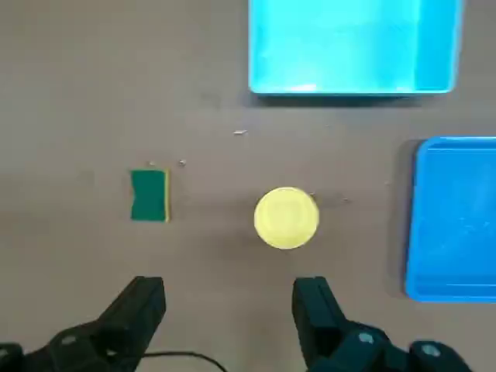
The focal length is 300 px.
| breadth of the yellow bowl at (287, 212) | 0.122 m |
